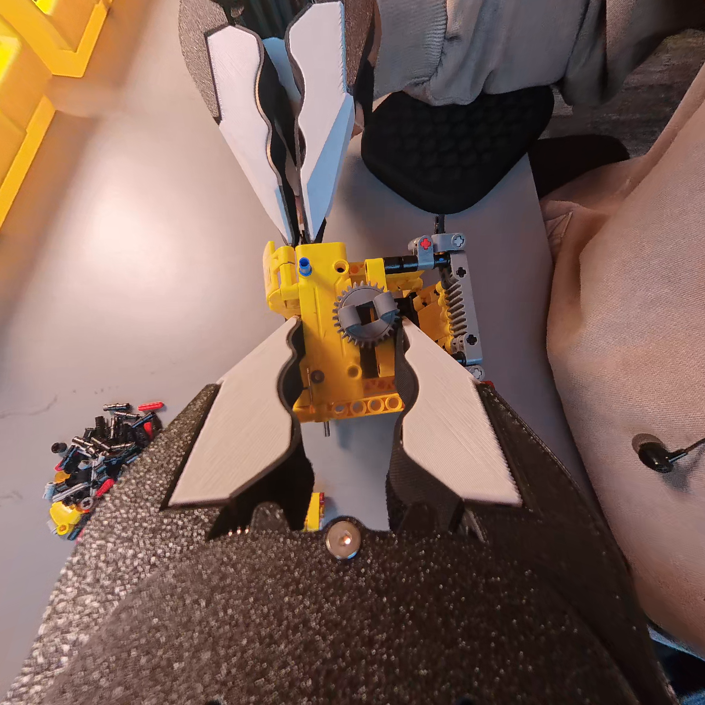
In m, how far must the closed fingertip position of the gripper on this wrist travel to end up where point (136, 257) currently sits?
0.214

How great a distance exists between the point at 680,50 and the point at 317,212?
2110mm

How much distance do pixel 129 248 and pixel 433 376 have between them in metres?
0.280

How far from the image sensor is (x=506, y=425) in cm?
8.0

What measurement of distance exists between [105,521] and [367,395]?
94mm

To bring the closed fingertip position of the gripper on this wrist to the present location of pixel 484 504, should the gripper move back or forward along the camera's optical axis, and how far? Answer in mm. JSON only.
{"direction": "back", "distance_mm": 91}

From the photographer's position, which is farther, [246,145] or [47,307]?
[47,307]

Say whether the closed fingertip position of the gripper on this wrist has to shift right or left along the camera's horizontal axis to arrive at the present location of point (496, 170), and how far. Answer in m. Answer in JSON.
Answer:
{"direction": "right", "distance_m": 0.126}

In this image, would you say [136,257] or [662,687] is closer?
[662,687]

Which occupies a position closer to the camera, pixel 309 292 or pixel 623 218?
pixel 309 292

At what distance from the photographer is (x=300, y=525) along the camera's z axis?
19.9 centimetres

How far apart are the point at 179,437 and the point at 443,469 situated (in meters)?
0.066

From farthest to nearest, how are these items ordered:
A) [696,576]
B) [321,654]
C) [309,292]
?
[696,576] → [309,292] → [321,654]

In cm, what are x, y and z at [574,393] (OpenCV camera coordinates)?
(15.6, 2.9, 20.8)

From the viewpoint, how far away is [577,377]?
20.4 cm

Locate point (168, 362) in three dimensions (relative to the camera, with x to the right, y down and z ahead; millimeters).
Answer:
(-142, 8, 229)

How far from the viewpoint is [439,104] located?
25.6cm

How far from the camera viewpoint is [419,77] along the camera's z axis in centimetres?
23.2

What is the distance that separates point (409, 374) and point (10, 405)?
29.8 centimetres

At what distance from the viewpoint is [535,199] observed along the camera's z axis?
0.269 m

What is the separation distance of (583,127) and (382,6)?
1398mm

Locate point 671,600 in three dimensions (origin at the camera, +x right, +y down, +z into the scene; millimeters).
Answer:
(189, 148, 176)

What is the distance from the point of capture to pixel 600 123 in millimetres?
1123

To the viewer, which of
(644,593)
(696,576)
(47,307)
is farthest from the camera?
(47,307)

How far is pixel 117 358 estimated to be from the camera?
0.750 feet

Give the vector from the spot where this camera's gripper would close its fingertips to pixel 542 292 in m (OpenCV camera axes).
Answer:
(0.161, -0.036, 0.097)

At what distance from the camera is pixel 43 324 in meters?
0.233
